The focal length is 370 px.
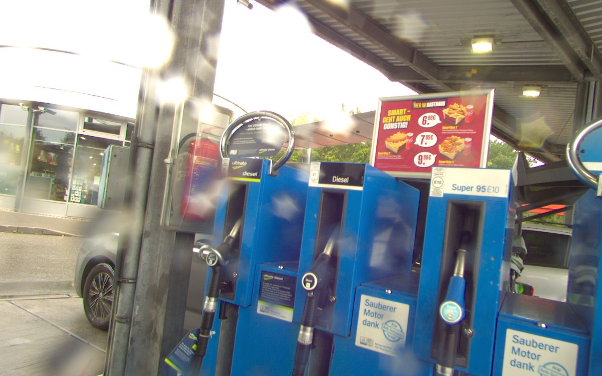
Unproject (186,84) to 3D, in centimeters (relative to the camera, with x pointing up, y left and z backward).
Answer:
(53, 61, -206)

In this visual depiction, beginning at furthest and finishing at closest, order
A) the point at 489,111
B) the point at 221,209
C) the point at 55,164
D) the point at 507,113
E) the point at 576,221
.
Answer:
the point at 55,164 → the point at 221,209 → the point at 576,221 → the point at 507,113 → the point at 489,111

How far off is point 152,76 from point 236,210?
33.2 inches

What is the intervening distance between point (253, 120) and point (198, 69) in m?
0.68

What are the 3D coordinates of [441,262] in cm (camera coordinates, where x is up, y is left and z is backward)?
(-44, -86, -224)

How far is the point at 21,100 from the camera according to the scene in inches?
516

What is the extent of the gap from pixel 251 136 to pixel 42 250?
26.8 ft

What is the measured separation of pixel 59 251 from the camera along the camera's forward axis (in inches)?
312

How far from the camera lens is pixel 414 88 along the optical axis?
3.96ft

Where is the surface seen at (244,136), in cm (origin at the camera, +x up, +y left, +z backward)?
(17, 19, -132)

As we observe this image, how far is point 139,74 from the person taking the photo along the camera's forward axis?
7.23ft

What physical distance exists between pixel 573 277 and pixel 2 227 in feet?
37.6

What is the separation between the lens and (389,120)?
1299 millimetres

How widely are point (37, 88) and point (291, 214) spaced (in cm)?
1489

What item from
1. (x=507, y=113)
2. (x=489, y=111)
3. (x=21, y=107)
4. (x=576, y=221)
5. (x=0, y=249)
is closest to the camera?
(x=489, y=111)

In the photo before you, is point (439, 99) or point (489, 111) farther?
point (439, 99)

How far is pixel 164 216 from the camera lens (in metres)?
2.00

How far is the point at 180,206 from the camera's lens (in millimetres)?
1895

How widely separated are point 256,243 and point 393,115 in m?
1.87

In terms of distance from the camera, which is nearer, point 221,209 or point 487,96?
point 487,96

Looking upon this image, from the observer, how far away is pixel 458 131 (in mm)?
1295

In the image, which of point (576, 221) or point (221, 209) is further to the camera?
point (221, 209)

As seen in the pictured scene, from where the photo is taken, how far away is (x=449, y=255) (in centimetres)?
216
